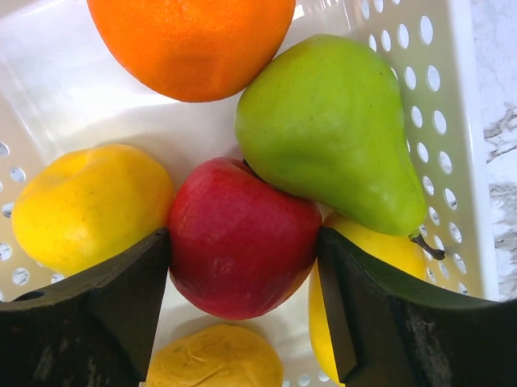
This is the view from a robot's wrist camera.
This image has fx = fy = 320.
Query: What's the horizontal offset of the tray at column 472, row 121 from the tool tip in this view? Tell me briefly.
Result: Maybe 6.8 centimetres to the right.
Query: I need to know whether the red apple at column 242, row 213 is less than 1 centimetre from the hand's fingertips. Yes or no?
Result: No.
